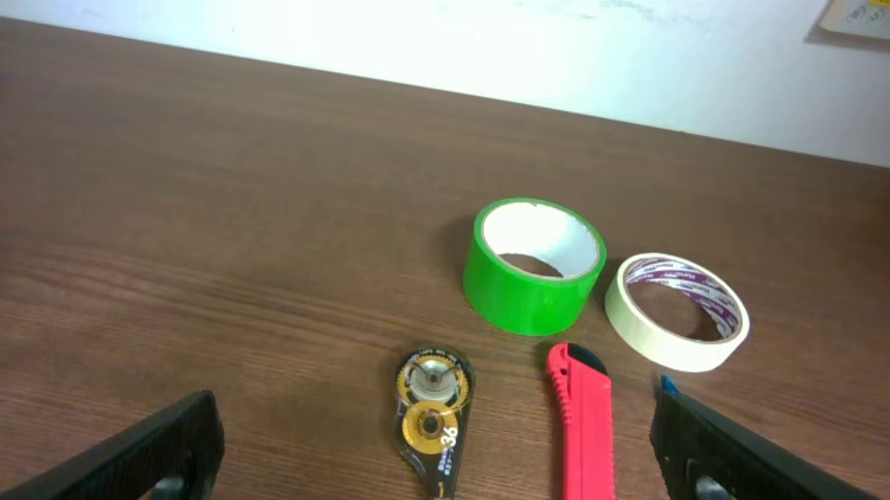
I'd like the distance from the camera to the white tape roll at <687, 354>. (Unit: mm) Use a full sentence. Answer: From where the picture was taken, the white tape roll at <687, 354> is about 284 mm away.
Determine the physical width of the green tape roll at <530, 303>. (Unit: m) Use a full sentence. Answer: The real-world width of the green tape roll at <530, 303> is close to 0.079 m.
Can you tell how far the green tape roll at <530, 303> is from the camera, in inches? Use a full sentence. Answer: In camera coordinates, the green tape roll at <530, 303> has a depth of 11.0 in.
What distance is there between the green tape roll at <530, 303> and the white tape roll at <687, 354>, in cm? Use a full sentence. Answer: Measured in 3D, the distance from the green tape roll at <530, 303> to the white tape roll at <687, 354> is 10.6 cm.
